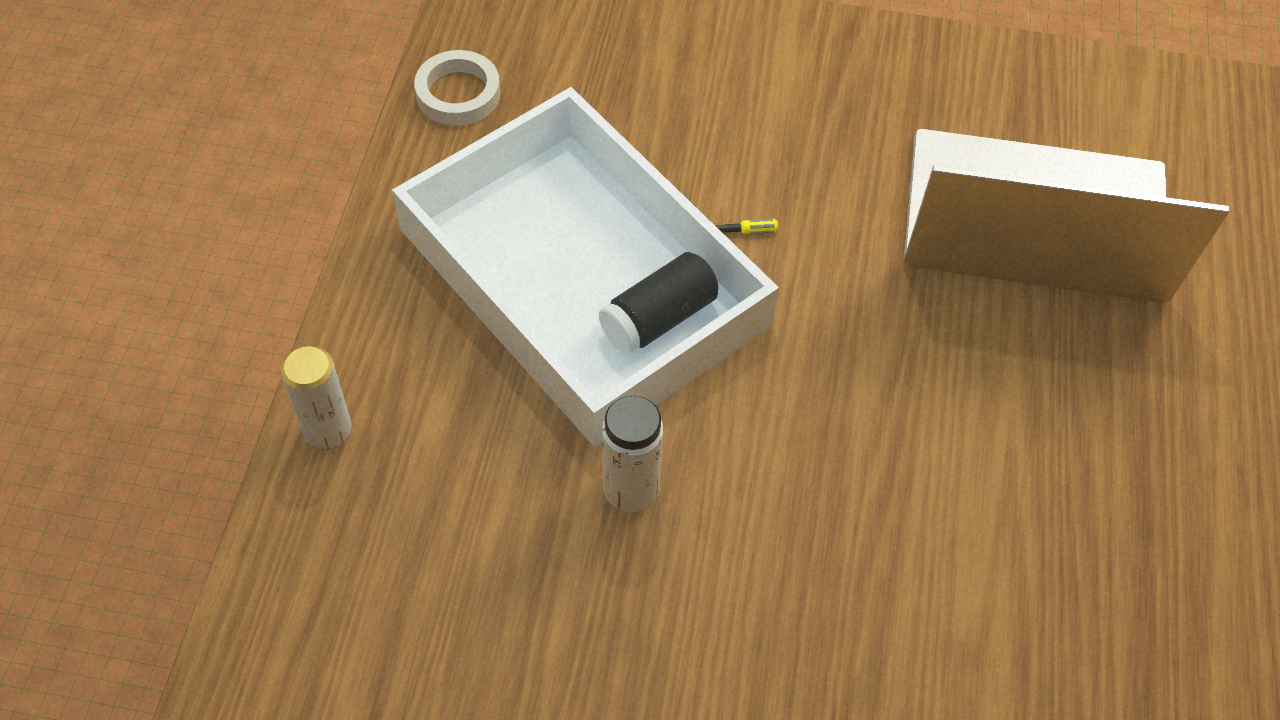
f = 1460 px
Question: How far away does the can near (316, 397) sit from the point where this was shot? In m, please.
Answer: 1.49 metres

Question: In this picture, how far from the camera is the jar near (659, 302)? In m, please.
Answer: 1.62 metres

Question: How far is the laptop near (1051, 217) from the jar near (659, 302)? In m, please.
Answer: 0.44 metres

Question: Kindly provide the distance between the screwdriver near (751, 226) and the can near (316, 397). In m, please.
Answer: 0.56 metres

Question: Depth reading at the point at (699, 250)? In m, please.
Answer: 1.71 metres

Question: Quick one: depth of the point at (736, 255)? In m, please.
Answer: 1.64 metres

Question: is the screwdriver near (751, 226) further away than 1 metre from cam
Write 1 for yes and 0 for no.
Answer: 1

